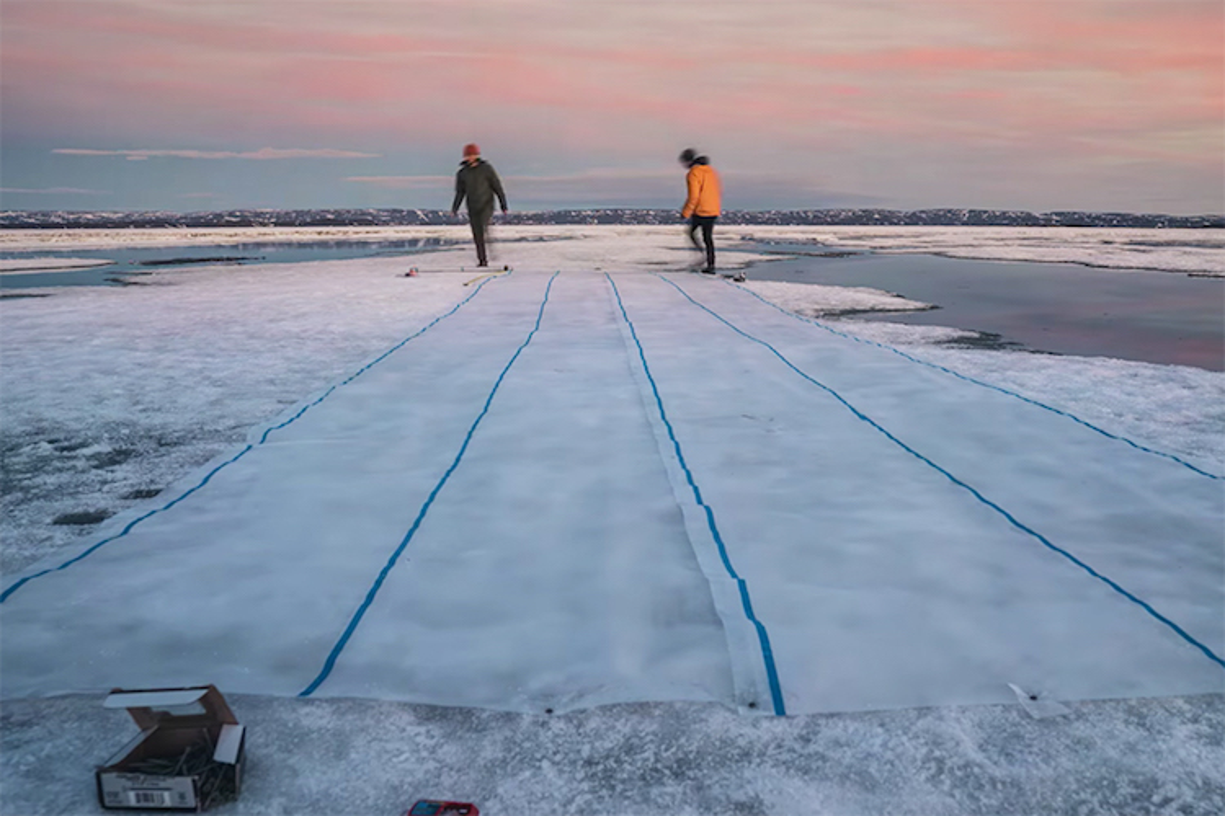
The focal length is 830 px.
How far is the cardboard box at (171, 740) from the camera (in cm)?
142.6
